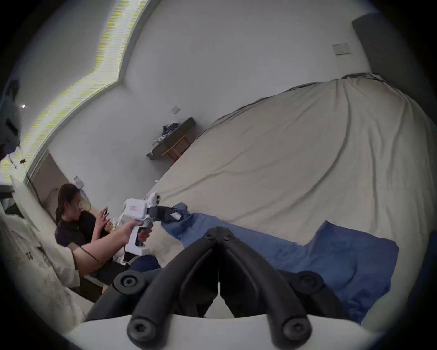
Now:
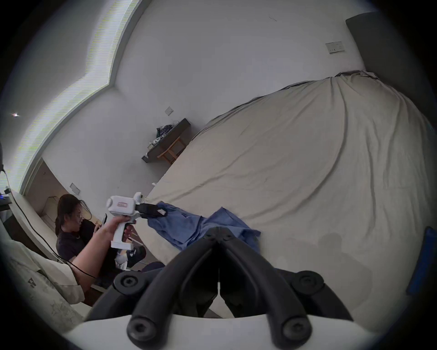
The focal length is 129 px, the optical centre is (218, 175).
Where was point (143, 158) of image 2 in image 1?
[148, 155]
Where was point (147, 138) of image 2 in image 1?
[153, 135]
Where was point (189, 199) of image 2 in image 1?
[187, 195]
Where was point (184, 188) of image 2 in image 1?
[183, 184]
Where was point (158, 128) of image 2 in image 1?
[164, 126]
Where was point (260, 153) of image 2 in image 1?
[259, 151]
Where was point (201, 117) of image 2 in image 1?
[207, 116]
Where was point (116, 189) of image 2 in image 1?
[120, 184]
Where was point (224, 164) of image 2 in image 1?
[224, 162]
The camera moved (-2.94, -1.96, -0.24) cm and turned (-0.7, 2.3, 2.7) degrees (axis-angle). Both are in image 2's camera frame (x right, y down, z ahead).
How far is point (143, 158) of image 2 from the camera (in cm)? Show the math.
Match in image 1: (148, 155)
Lens distortion: too large to triangulate
Depth: about 204.7 cm
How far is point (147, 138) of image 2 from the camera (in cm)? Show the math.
Match in image 1: (153, 135)
Lens distortion: too large to triangulate
Depth: about 215.5 cm
